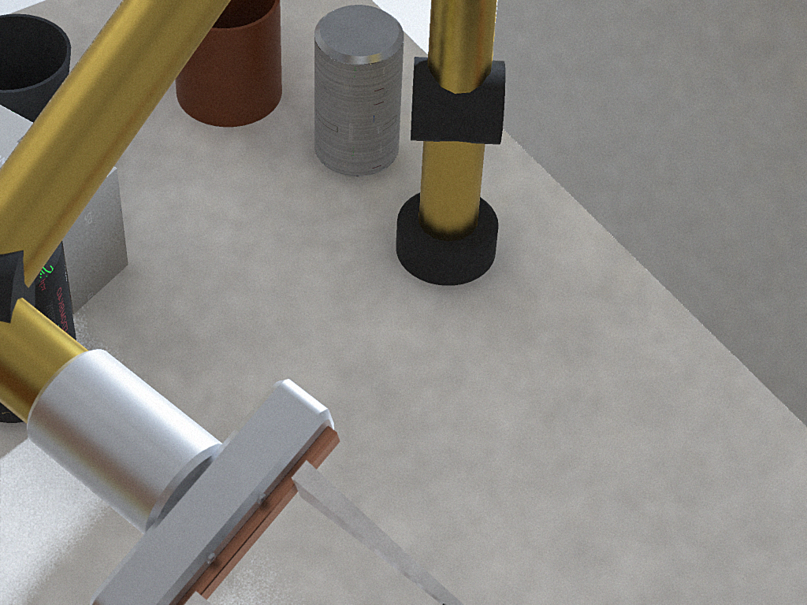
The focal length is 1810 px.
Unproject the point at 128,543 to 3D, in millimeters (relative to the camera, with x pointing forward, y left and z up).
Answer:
(1173, 178, -156)

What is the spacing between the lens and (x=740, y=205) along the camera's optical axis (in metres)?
1.69

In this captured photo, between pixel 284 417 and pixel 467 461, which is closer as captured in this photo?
pixel 284 417

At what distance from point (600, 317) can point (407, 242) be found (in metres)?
0.15

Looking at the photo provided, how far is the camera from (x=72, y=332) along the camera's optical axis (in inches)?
47.94

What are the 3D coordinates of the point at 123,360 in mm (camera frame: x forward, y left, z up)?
(1273, 197, -41)

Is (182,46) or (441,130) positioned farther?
(441,130)

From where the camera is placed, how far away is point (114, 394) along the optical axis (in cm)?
81.1

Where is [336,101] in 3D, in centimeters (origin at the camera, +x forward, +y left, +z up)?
(134.3, 5.0, 14.9)

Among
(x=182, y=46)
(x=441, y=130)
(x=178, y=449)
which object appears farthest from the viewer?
(x=441, y=130)

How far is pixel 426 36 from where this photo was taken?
110.71 inches

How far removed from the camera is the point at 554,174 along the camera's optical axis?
195.2 cm

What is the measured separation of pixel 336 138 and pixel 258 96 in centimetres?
8.8

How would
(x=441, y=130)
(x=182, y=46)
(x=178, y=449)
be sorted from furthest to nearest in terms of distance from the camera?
(x=441, y=130)
(x=182, y=46)
(x=178, y=449)

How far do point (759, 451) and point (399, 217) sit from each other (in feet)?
1.01

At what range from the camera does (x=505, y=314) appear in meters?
1.31

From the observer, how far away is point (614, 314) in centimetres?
131.7

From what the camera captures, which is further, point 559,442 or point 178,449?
point 559,442

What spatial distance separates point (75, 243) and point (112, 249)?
0.163 feet

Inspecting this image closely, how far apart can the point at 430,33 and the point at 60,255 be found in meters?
0.28

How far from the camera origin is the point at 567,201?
4.568 ft

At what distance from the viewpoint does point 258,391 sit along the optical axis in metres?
1.26

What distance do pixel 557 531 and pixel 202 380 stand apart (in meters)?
0.27
